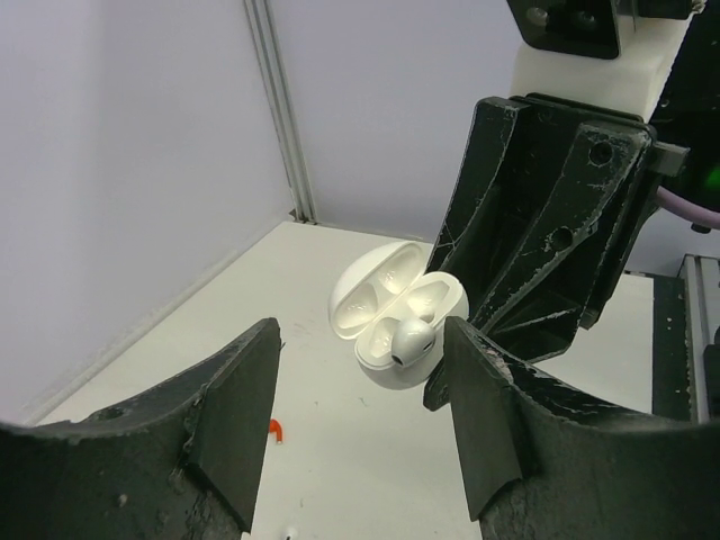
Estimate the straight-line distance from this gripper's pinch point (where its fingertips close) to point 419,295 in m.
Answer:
0.029

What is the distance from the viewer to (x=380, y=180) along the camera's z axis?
2.898 feet

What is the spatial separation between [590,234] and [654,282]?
24.23 inches

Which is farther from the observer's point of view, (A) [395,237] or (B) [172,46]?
(A) [395,237]

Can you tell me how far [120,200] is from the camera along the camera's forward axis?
637mm

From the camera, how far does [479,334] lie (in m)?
0.124

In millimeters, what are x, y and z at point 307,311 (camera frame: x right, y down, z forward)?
(-95, 67, 704)

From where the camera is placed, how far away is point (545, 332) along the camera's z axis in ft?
0.654

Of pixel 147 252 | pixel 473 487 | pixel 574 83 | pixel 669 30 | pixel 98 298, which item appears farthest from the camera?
pixel 147 252

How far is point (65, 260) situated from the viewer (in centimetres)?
58.4

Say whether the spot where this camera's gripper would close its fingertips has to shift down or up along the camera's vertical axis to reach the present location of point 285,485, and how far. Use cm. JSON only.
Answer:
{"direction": "down", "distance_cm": 21.1}

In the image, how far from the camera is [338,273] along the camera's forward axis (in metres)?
0.779

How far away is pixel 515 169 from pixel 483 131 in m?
0.023

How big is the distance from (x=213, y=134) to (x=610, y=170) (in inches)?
28.96

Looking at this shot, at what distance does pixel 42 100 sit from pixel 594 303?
2.082 feet

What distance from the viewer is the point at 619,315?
0.610 m

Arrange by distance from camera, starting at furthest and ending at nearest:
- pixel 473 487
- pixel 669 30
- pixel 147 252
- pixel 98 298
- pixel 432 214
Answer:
pixel 432 214
pixel 147 252
pixel 98 298
pixel 669 30
pixel 473 487

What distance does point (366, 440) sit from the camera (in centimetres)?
49.8

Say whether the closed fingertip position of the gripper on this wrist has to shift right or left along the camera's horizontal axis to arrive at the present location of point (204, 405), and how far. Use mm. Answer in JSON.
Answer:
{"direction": "left", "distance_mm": 27}

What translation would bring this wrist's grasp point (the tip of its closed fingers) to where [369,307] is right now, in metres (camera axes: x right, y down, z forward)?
(0.003, -0.005, 0.014)

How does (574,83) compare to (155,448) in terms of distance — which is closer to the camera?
(155,448)

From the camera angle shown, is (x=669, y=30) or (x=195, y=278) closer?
(x=669, y=30)

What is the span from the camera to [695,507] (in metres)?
0.040

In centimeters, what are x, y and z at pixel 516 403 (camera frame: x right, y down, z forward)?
(2.7, 2.4, 7.8)

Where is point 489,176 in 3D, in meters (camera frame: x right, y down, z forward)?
(0.051, -0.039, 0.183)

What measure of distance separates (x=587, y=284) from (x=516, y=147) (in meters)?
0.065

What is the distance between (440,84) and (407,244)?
64.0 cm
